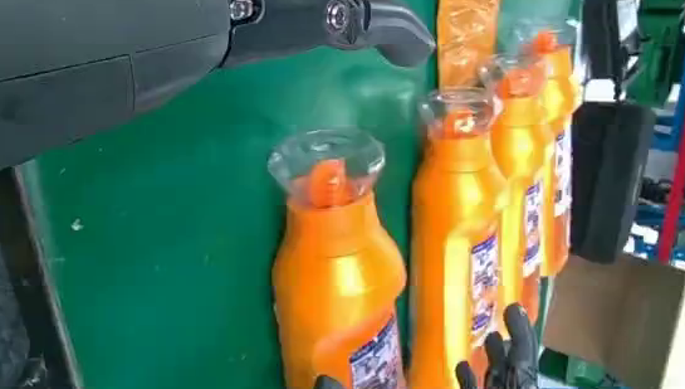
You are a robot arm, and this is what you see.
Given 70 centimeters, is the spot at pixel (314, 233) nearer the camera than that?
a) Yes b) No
a
